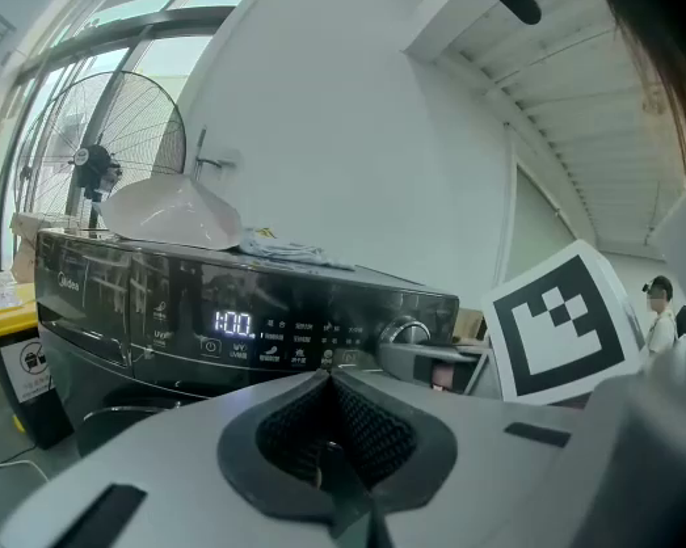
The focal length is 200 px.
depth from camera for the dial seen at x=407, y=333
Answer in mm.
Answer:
approximately 199 millimeters
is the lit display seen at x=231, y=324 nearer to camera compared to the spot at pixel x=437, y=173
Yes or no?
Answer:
yes
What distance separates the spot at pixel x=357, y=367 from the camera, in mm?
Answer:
approximately 199 millimeters
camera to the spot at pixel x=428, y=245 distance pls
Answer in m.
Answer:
approximately 1.140 meters
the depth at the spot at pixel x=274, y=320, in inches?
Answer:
approximately 6.5 inches
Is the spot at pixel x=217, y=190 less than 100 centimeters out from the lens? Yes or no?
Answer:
yes
